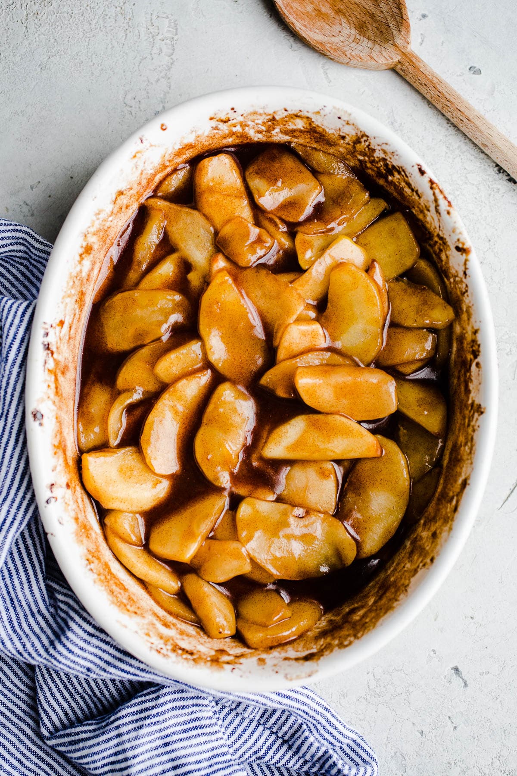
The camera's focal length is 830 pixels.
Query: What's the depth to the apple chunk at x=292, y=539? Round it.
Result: 43cm
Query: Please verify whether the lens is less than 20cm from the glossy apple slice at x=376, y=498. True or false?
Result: false
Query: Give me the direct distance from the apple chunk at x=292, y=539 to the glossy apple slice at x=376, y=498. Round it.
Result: 5cm
